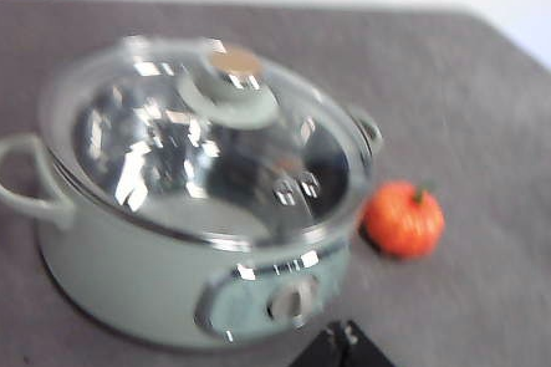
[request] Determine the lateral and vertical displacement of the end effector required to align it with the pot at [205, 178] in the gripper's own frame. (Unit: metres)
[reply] You'd move 0.127 metres to the left and 0.072 metres down.
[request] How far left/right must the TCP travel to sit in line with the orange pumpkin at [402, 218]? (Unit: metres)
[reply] 0.061 metres to the right, roughly.
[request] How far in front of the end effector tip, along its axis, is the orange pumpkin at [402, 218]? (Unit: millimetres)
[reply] Close to 415 millimetres.
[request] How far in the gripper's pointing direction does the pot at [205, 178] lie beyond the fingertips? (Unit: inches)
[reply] That'd be 15.6 inches.
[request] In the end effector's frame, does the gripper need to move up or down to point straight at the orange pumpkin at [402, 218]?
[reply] Move the gripper down.
